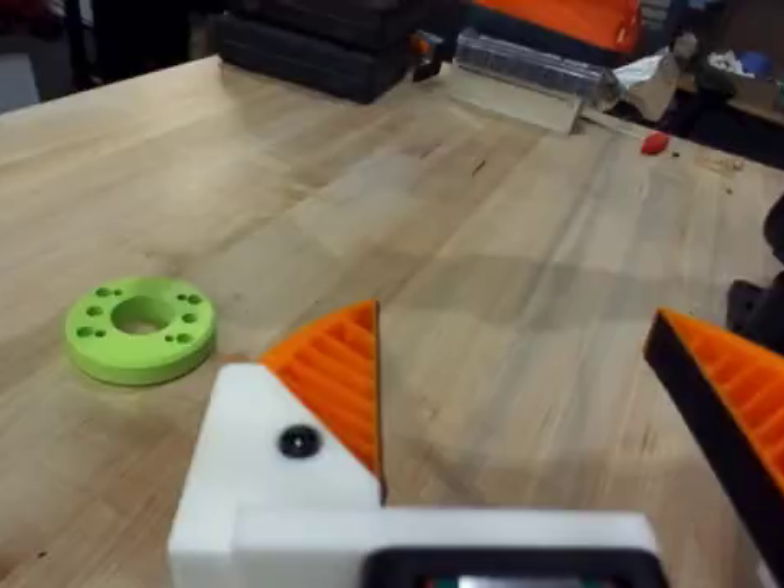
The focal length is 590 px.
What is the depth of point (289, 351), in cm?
16.4
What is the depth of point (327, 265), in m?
0.482
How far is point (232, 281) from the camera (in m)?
0.446
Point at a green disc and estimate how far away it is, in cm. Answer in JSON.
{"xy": [139, 324], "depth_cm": 39.0}
